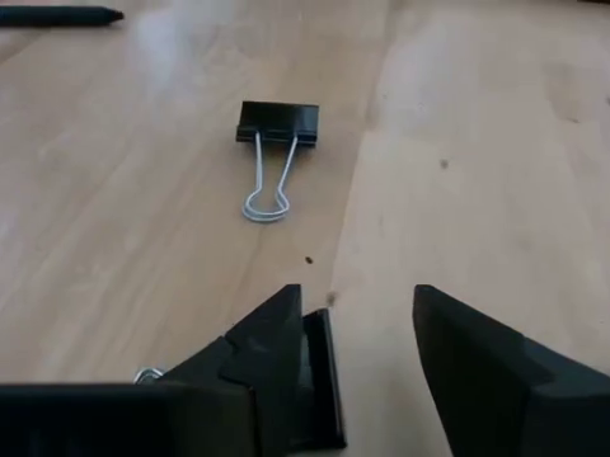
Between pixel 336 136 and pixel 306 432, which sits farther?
pixel 336 136

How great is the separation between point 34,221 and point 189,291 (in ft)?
0.216

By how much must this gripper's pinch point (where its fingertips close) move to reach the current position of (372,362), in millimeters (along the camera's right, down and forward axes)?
(6, 19, 8)

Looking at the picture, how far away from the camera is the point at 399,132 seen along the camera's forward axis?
184mm

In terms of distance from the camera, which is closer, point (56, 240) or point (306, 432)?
point (306, 432)

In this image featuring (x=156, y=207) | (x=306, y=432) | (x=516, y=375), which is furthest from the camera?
(x=156, y=207)

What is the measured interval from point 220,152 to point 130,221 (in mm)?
47

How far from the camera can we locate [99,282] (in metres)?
0.132

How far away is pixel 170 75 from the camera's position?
0.210 m

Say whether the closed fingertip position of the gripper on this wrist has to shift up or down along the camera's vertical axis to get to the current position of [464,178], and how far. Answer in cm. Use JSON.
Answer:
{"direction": "up", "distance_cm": 4.0}

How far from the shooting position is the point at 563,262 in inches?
5.49

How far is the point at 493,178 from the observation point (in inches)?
6.55

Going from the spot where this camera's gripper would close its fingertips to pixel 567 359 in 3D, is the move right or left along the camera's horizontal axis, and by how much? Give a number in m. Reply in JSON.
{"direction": "right", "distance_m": 0.028}

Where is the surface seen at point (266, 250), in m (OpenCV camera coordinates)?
(-0.013, 0.008, 0.141)

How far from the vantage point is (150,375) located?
0.371 feet

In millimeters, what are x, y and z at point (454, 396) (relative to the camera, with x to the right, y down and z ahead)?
(30, 33, 80)

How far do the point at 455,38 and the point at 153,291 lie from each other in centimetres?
22.2

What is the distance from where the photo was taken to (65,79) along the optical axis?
0.675ft

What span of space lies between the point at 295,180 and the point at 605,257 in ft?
0.380

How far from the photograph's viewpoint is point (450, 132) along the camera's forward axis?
0.185 metres

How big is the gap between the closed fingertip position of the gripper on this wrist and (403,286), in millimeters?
30

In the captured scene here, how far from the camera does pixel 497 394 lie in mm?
64

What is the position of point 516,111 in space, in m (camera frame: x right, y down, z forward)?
(0.103, -0.057, 0.197)

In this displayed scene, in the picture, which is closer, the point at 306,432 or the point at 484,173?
the point at 306,432

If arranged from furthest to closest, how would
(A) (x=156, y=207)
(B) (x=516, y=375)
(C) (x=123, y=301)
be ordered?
(A) (x=156, y=207) → (C) (x=123, y=301) → (B) (x=516, y=375)

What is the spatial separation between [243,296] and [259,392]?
0.069 metres

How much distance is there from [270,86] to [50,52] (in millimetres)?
122
